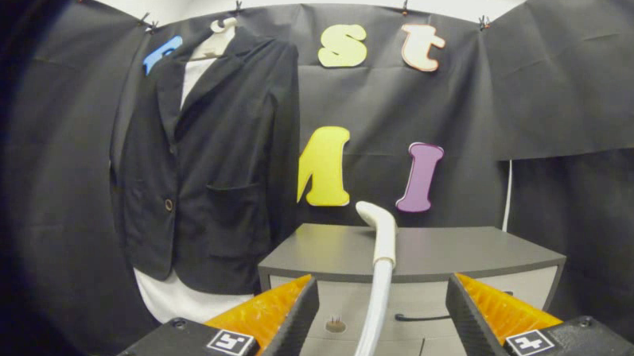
**Question:** how much further back is the point at (523,72) compared to the jacket seen at (208,244)
I need it in cm.
**Answer:** 13.1 centimeters

**Question:** How far away does the point at (227,161) sit from the point where this was shot? I need it in cm.
**Answer:** 44.7 centimeters

**Question:** Which one is more in the foreground, the point at (313,37) or the point at (274,81)?
**Answer:** the point at (274,81)

